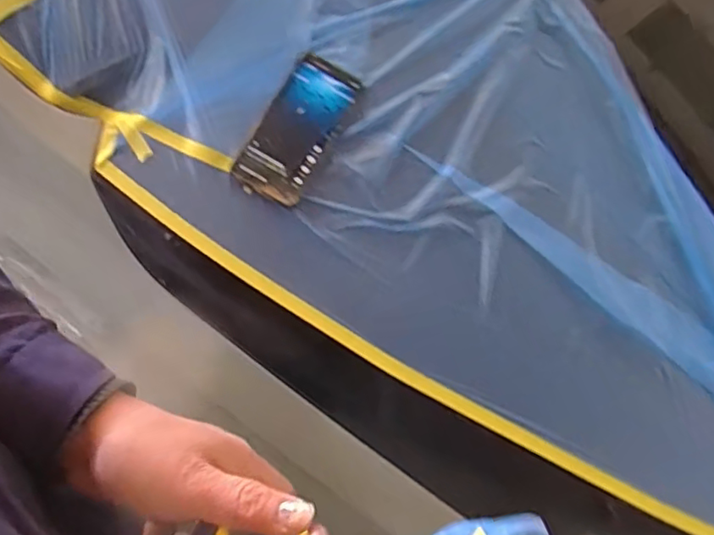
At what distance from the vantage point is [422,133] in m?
0.636

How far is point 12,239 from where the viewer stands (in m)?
0.686

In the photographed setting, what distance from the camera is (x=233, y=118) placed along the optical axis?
1.968 ft

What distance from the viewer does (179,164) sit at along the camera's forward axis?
0.591 m

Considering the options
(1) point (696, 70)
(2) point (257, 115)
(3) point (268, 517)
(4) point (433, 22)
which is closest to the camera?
(3) point (268, 517)

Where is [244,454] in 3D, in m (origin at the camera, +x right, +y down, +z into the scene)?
(-0.070, 0.116, 0.367)

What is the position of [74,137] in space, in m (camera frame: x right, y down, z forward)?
(-0.300, -0.138, 0.614)

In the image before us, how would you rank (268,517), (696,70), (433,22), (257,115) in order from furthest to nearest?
(696,70), (433,22), (257,115), (268,517)

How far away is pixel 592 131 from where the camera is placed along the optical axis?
69.2cm

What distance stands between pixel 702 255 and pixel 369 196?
1.230 feet

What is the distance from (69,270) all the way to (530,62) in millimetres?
592

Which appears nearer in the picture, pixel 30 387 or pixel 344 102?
pixel 30 387

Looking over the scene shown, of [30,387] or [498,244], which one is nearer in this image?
[30,387]

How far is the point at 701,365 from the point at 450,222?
0.303 metres

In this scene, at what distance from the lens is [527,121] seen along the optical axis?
0.672 m

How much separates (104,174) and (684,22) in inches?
74.72

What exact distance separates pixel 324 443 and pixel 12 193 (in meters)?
0.473

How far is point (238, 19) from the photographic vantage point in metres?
0.628

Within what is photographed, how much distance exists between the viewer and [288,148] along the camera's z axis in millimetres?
602

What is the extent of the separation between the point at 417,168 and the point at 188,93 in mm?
247

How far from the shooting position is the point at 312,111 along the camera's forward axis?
0.611m

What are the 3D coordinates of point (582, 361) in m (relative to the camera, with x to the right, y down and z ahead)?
(0.229, 0.096, 0.623)

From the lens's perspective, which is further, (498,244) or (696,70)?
(696,70)
